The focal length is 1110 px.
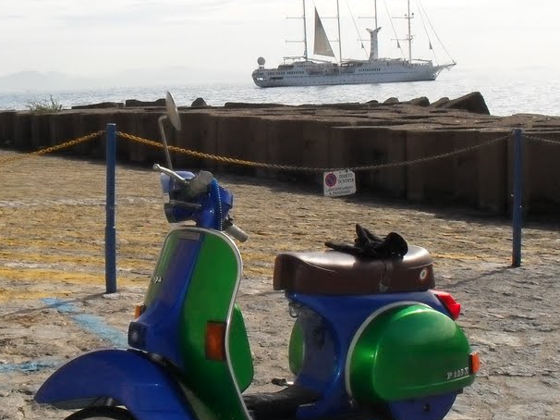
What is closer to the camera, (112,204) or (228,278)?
(228,278)

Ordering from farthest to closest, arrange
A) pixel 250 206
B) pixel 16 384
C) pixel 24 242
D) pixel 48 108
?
pixel 48 108, pixel 250 206, pixel 24 242, pixel 16 384

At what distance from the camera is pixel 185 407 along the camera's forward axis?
151 inches

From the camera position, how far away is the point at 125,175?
18658mm

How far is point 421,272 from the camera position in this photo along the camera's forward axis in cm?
456

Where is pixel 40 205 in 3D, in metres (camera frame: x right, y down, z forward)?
(-2.97, -0.05, 13.68)

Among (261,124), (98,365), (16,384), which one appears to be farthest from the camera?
(261,124)

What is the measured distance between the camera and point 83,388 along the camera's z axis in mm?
3799

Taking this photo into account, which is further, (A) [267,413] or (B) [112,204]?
(B) [112,204]

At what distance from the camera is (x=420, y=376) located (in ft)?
14.3

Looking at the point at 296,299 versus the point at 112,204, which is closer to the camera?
the point at 296,299

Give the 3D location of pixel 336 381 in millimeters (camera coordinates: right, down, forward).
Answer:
(223, 674, 4347)

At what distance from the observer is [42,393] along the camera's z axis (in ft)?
12.6

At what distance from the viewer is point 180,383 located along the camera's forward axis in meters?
3.96

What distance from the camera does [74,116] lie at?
83.3ft

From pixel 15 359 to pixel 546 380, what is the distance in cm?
291

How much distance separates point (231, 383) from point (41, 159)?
19.4 m

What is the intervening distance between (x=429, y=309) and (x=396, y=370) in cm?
33

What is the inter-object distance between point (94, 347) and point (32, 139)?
840 inches

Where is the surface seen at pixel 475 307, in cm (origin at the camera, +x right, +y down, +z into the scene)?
(135, 68, 769)

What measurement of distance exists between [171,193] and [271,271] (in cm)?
489

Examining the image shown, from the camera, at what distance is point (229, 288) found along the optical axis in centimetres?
395

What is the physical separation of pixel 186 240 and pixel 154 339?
386 millimetres
